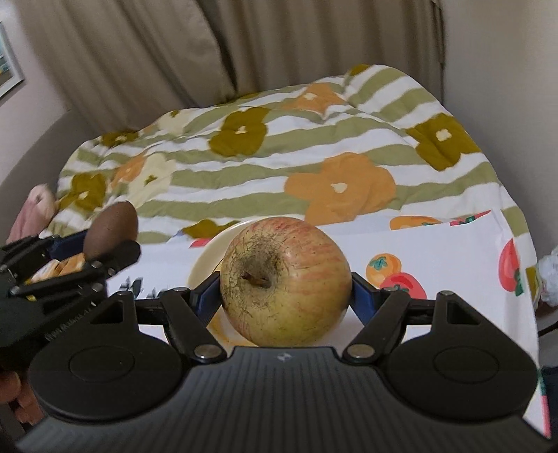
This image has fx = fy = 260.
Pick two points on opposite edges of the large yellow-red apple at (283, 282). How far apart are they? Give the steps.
Physical span ≈ 6.1 cm
Edges: (220, 282), (351, 282)
Span in the image = 351 − 220 = 131 px
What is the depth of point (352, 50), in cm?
101.6
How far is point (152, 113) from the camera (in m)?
1.301
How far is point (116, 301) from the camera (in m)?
0.076
